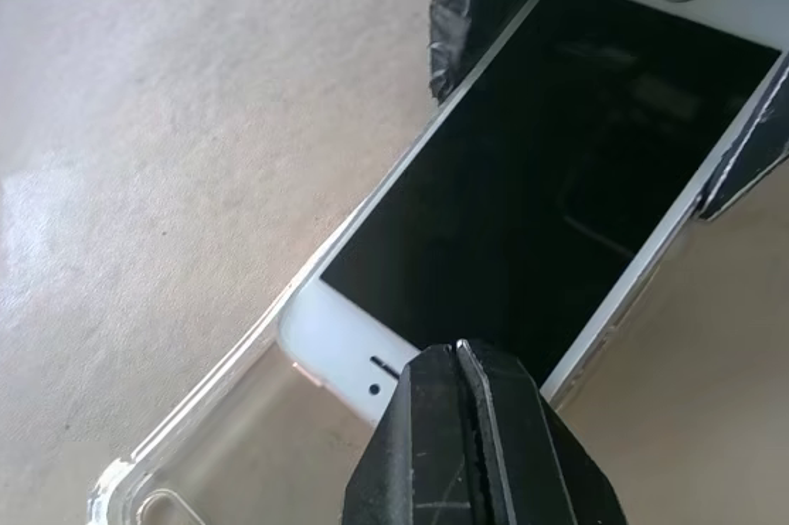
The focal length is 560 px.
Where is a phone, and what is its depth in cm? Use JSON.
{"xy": [509, 235], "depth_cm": 11.0}
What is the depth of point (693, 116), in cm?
10.5
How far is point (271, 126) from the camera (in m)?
0.15
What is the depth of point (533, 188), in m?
0.11
